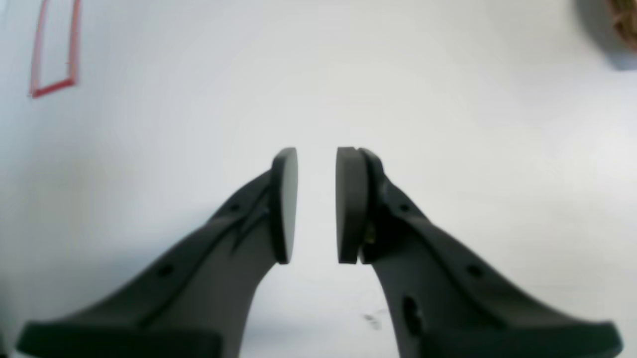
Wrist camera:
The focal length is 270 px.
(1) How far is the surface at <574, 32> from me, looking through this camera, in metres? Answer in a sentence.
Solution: The surface at <574, 32> lies at roughly 0.186 m from the camera.
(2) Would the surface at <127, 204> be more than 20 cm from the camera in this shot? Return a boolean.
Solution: True
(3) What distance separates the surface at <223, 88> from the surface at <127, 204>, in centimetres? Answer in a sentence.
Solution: The real-world distance between the surface at <223, 88> and the surface at <127, 204> is approximately 17.0 cm.
